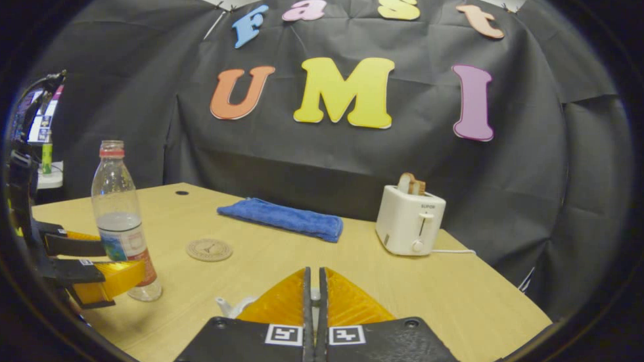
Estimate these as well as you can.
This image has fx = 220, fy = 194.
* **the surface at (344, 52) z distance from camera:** 27.4 inches
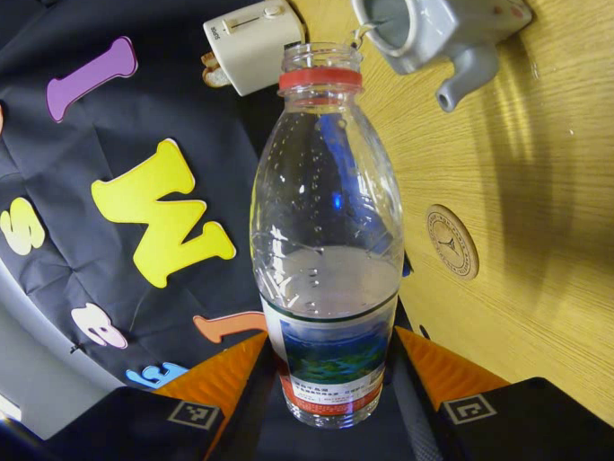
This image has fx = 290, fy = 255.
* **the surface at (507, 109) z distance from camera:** 5.2 inches
